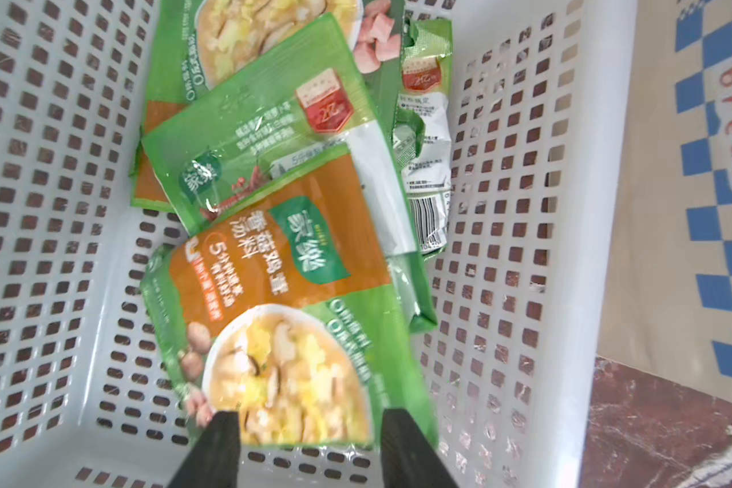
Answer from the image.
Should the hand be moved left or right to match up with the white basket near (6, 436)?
Left for the white basket near (6, 436).
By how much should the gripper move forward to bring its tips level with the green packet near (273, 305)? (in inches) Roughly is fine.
Estimated 4 in.
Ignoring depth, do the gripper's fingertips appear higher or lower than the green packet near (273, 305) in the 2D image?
In the 2D image, the gripper's fingertips appear lower than the green packet near (273, 305).
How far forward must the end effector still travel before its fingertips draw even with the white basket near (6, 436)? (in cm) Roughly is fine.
Approximately 6 cm.
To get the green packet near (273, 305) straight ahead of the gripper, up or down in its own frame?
It's down in the gripper's frame.
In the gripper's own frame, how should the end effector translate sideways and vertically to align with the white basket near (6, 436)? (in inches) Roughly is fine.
Move 6 in left and 4 in down.
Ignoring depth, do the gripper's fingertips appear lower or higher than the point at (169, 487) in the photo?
In the photo, the gripper's fingertips appear higher than the point at (169, 487).
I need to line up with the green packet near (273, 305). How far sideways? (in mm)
Best guess: 18 mm left.
